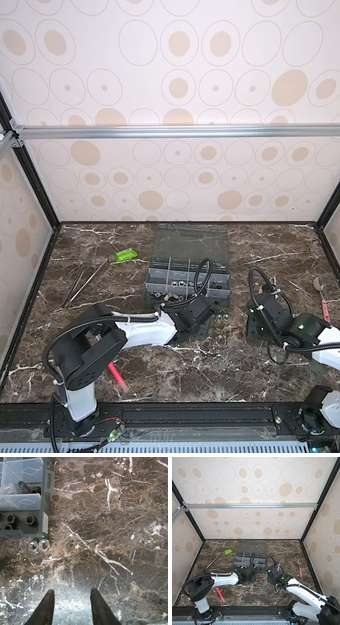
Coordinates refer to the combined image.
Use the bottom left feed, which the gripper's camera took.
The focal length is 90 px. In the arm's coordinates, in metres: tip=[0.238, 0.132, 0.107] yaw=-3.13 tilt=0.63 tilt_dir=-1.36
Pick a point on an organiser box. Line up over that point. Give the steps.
Organiser box: pixel (43, 500)
Where the gripper would land: (79, 574)
Error right in the picture: about -0.059 m
Error up in the picture: about 0.128 m
Picture right, in the arm's axes = (cos(yaw), sin(yaw)) = (cos(-3.13), sin(-3.13)) = (-1.000, -0.012)
Picture up, in the arm's axes = (-sin(yaw), cos(yaw)) = (0.012, -1.000)
Move = error right * picture right + error up * picture up = -0.059 * (-1.000, -0.012) + 0.128 * (0.012, -1.000) = (0.061, -0.127) m
Goal = tip + move = (0.238, 0.132) + (0.061, -0.127) = (0.299, 0.005) m
Length of the move = sqrt(0.061^2 + (-0.127)^2) = 0.141 m
Lined up before the move (within 0.02 m)? 0.141 >= 0.02, so no
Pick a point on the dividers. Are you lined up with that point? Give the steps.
Dividers: pixel (20, 499)
Where the gripper would land: (79, 574)
Error right in the picture: about -0.104 m
Error up in the picture: about 0.133 m
Picture right, in the arm's axes = (cos(yaw), sin(yaw)) = (cos(-3.13), sin(-3.13)) = (-1.000, -0.012)
Picture up, in the arm's axes = (-sin(yaw), cos(yaw)) = (0.012, -1.000)
Move = error right * picture right + error up * picture up = -0.104 * (-1.000, -0.012) + 0.133 * (0.012, -1.000) = (0.106, -0.132) m
Goal = tip + move = (0.238, 0.132) + (0.106, -0.132) = (0.344, 0.000) m
Length of the move = sqrt(0.106^2 + (-0.132)^2) = 0.169 m
Lined up (within 0.02 m)? 0.169 >= 0.02, so no
